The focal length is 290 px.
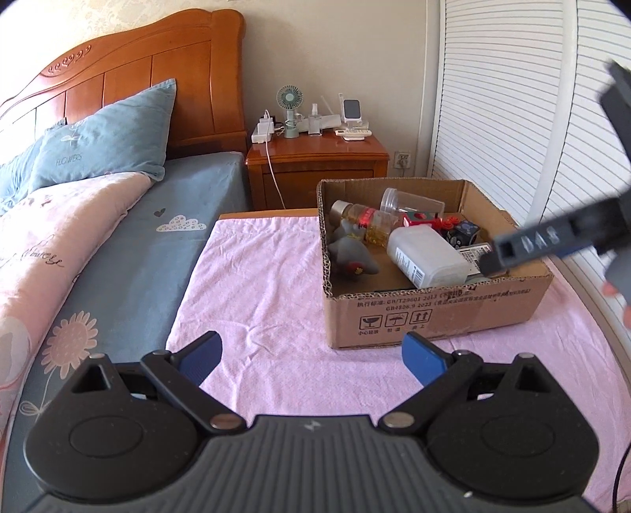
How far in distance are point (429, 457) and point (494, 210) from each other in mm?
404

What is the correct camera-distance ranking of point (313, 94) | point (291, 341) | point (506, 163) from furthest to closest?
point (313, 94), point (506, 163), point (291, 341)

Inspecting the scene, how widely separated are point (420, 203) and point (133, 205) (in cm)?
76.2

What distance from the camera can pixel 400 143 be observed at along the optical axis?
4.194 feet

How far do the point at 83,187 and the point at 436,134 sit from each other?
55.47 inches

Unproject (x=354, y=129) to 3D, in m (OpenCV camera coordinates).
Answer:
(0.166, -0.523, 1.043)

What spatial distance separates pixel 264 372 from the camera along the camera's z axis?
0.889ft

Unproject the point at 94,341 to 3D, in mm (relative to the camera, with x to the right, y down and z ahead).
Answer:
(-365, 129, 383)

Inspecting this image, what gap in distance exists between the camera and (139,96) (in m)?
0.824

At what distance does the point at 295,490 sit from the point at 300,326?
0.897ft

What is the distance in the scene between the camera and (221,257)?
0.412m

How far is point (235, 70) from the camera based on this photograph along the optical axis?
0.878 m

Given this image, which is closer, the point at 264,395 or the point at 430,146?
the point at 264,395

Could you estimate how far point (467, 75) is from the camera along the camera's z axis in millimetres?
814

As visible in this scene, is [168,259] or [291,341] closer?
[291,341]

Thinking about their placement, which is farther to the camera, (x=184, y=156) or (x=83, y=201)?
(x=184, y=156)

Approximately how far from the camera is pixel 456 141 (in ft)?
3.331

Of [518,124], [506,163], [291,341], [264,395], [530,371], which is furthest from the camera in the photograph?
[506,163]

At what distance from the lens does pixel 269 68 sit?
1023 mm

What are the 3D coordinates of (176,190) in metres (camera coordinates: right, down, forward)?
(-0.400, -0.220, 0.790)

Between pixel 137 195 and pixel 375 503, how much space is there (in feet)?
3.011

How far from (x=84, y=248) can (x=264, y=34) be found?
104.7 cm

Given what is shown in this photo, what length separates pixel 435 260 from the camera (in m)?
0.289
